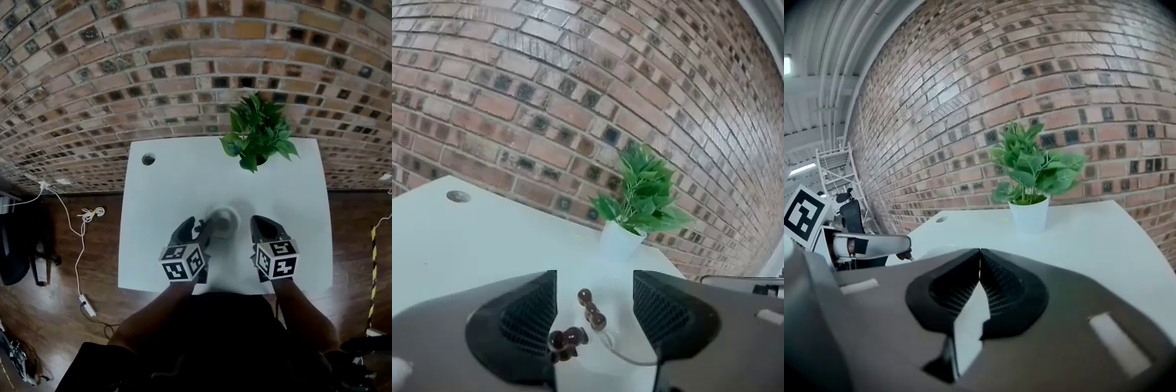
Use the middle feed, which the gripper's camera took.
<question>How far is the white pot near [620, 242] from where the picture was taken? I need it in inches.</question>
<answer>Around 13 in.</answer>
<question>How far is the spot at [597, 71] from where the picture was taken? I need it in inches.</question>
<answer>Around 14 in.</answer>
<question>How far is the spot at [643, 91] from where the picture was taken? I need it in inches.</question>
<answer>Around 15 in.</answer>
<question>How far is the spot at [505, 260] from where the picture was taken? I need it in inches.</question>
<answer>Around 9 in.</answer>
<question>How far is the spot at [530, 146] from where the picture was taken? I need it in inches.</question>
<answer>Around 15 in.</answer>
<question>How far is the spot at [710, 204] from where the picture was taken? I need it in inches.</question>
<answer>Around 23 in.</answer>
